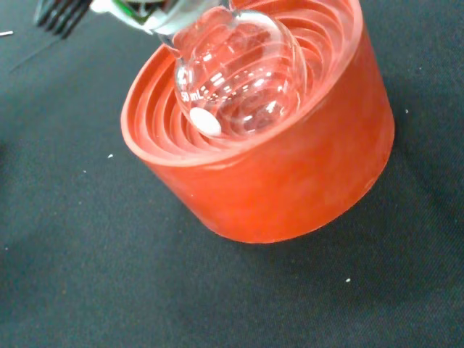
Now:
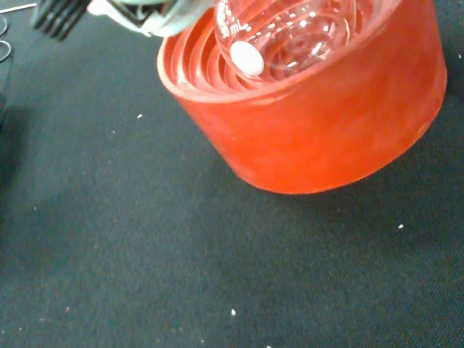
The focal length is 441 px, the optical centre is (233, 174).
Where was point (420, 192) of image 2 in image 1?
[367, 246]
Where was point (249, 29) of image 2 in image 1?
[207, 91]
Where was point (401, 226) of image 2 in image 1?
[348, 280]
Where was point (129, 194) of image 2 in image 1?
[98, 237]
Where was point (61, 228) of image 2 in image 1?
[31, 270]
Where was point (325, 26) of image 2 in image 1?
[279, 86]
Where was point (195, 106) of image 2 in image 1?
[154, 166]
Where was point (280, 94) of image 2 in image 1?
[231, 161]
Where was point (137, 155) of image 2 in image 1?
[107, 196]
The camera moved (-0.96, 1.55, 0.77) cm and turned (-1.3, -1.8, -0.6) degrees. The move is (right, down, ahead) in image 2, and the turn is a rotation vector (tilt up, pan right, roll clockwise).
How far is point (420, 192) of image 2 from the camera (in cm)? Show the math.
In image 1: (367, 246)
Lens distortion: small
Corrected for the turn = (367, 246) rotated by (1.3, 1.8, 0.6) degrees = (381, 238)
Disparity in y = 238 − 192 = 46 px
Pixels from centre = 238 − 174 = 64 px
Depth = (focal length × move down − pixels from centre × move ahead) / disparity = (441 × 1.55 − 64 × 0.77) / 46 = (683.55 − 49.28) / 46 = 634.27 / 46 = 13.8 cm
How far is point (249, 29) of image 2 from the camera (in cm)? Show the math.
In image 1: (207, 91)
Lens distortion: small
Corrected for the turn = (207, 91) rotated by (1.3, 1.8, 0.6) degrees = (222, 81)
Disparity in y = 81 − 29 = 52 px
Pixels from centre = 81 − 174 = -93 px
Depth = (focal length × move down − pixels from centre × move ahead) / disparity = (441 × 1.55 − (-93) × 0.77) / 52 = (683.55 − (-71.61)) / 52 = 755.16 / 52 = 14.5 cm
